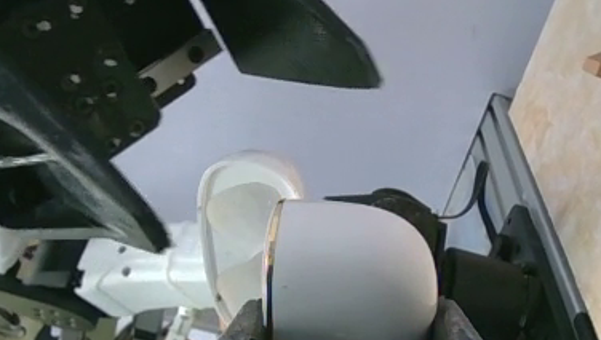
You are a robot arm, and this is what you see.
In this image, is the spot at pixel (547, 110) over 90 cm away from the camera?
=> Nope.
In this image, is the spot at pixel (350, 150) over 180 cm away from the camera?
=> Nope.
In this image, is the spot at pixel (66, 77) over 31 cm away from the camera?
=> Nope.
In this image, is the spot at pixel (494, 316) over 100 cm away from the camera?
=> Nope.
In this image, is the spot at pixel (561, 3) over 100 cm away from the camera?
=> Nope.
In this image, is the spot at pixel (462, 40) over 200 cm away from the camera?
=> Nope.
Measure the spot at pixel (350, 150) to the spot at pixel (542, 5), straight line. In centimetres, please.
=> 24.4 cm.
